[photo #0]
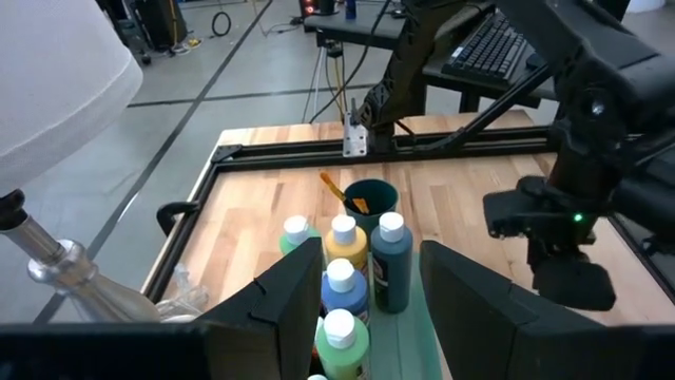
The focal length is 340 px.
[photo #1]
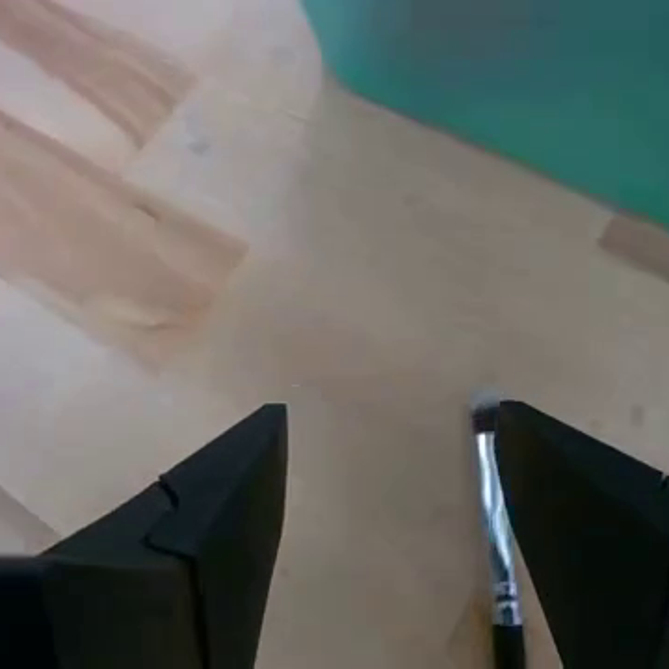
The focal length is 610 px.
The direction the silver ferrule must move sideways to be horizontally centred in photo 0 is right.
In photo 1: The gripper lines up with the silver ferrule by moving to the right.
